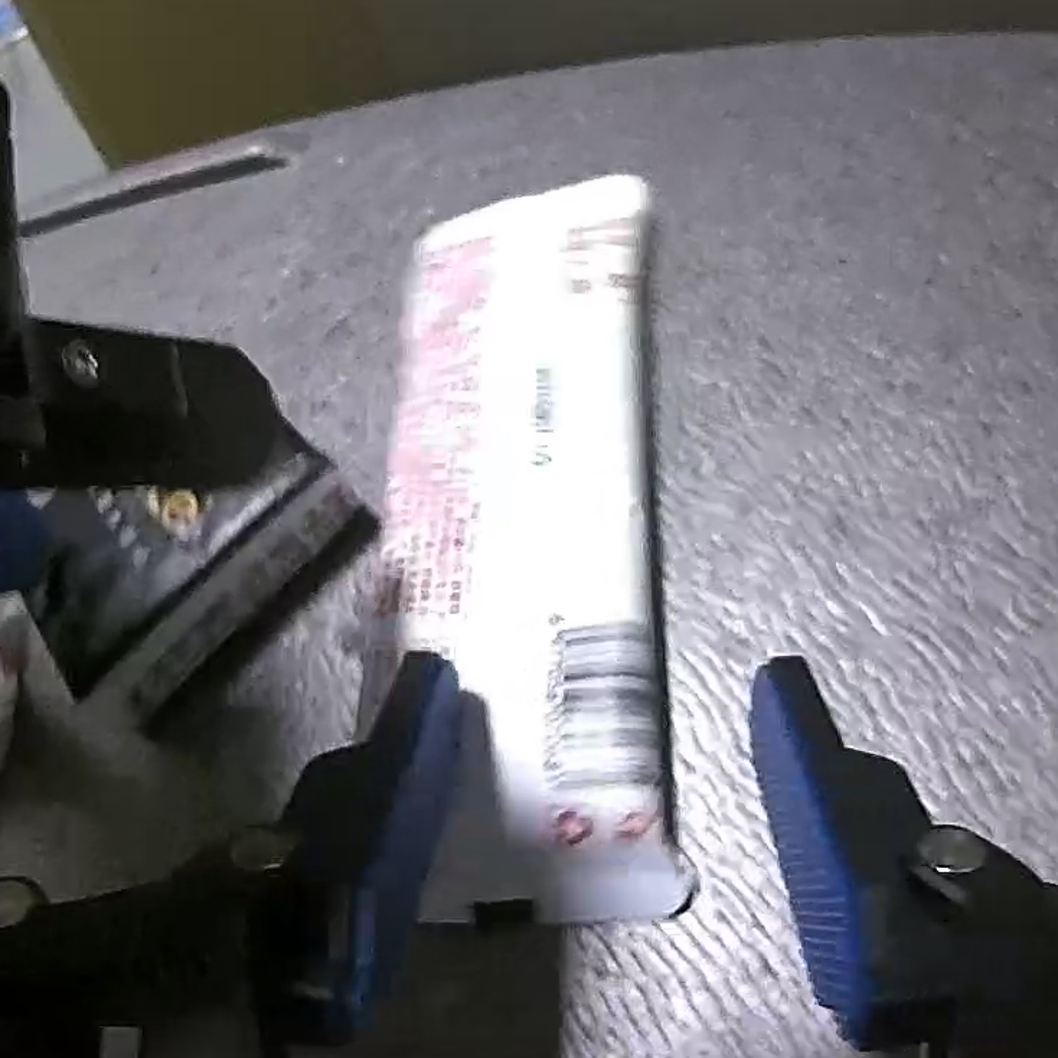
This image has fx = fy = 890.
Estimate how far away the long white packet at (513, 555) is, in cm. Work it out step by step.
True size ~ 4.6 cm
Endpoints: (389, 564), (661, 546)
Size in pixels = sqrt((661 - 389)**2 + (564 - 546)**2) = 273 px
Depth = focal length * true size / size in pixels = 890 * 4.6 / 273 = 15.0 cm
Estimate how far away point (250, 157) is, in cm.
23.9
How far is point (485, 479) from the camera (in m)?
0.147
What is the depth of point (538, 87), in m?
0.238
